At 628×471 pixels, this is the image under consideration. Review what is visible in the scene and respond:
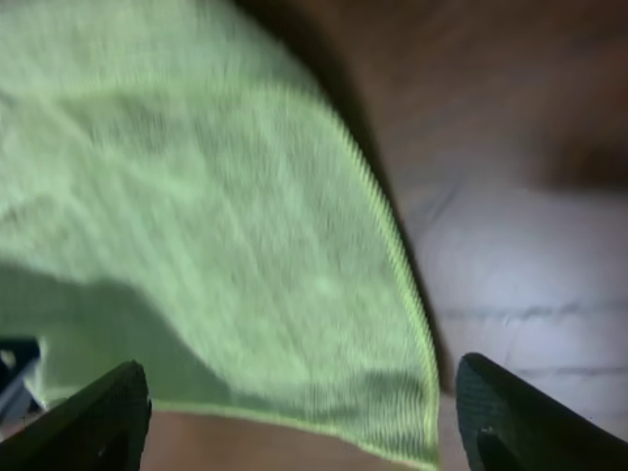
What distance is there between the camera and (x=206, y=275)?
0.217 metres

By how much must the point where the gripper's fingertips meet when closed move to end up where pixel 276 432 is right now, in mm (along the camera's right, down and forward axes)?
(-17, 79, 149)

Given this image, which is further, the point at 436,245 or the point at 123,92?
the point at 123,92

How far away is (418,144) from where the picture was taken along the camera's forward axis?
0.434ft

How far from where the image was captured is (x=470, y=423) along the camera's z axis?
0.088 m

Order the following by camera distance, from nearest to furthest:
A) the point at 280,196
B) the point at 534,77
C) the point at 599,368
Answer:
the point at 534,77, the point at 599,368, the point at 280,196

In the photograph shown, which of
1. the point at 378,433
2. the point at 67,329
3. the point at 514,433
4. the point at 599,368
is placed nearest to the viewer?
the point at 514,433

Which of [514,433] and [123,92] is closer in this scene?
[514,433]

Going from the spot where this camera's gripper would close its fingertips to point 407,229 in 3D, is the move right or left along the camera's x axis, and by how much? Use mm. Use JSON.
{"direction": "right", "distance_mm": 37}

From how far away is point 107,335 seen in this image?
275 millimetres

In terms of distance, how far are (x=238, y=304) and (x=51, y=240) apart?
0.151 meters

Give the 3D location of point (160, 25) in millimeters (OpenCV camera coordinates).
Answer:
(-58, -79, 155)

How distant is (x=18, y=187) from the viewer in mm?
261

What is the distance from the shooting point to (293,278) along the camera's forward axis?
0.182m

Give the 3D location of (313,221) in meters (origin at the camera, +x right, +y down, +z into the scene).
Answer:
(0.000, -0.005, 0.164)

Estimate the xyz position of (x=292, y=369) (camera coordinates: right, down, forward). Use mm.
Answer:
(-11, 66, 208)

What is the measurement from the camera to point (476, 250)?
0.446ft

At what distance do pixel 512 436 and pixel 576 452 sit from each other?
16 mm

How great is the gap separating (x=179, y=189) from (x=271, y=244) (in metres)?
0.055

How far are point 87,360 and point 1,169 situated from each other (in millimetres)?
134

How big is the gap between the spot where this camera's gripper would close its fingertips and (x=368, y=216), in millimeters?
71

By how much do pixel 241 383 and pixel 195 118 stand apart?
0.148 metres

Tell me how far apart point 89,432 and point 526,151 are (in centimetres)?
12.1

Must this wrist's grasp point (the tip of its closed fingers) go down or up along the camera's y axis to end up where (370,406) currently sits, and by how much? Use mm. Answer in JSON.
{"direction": "down", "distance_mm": 39}

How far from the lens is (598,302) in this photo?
124mm

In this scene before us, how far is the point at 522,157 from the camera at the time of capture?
11.8 cm

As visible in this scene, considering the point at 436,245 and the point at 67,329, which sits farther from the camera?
the point at 67,329
